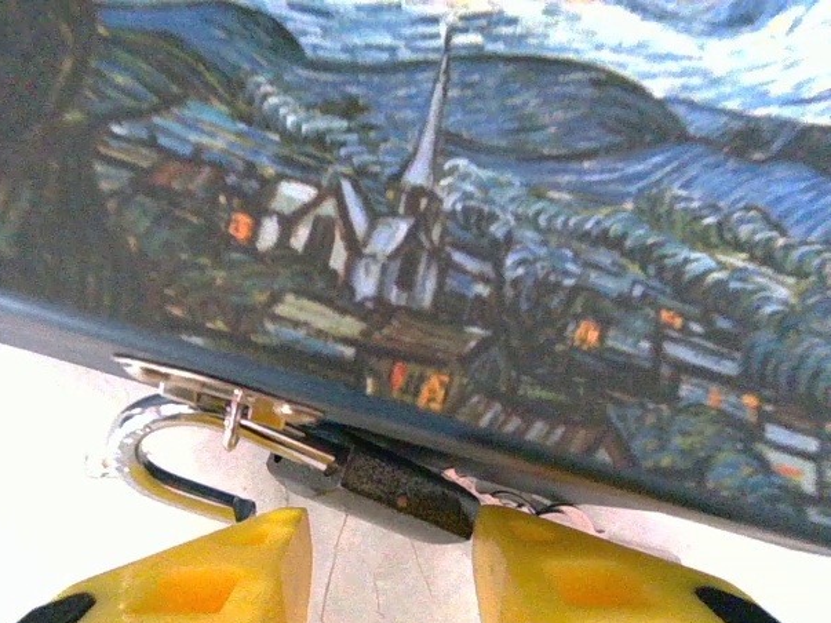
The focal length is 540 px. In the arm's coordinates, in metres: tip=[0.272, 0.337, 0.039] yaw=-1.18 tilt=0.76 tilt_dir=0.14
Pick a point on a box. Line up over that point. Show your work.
Box: at (500, 235)
Going straight down, the gripper lands at: (392, 536)
Offset right in the picture: about 0.001 m
Offset up in the picture: about 0.034 m
Picture right, in the arm's axes = (cos(yaw), sin(yaw)) = (cos(-1.18), sin(-1.18)) = (0.381, -0.925)
Picture up, in the arm's axes = (-sin(yaw), cos(yaw)) = (0.925, 0.381)
Move = offset right * picture right + offset up * picture up = 0.001 * (0.381, -0.925) + 0.034 * (0.925, 0.381) = (0.032, 0.012) m
New position = tip + move = (0.272, 0.337) + (0.032, 0.012) = (0.304, 0.349) m
Length of the move = sqrt(0.032^2 + 0.012^2) = 0.034 m
Lined up before the move (within 0.02 m)? 0.034 >= 0.02, so no
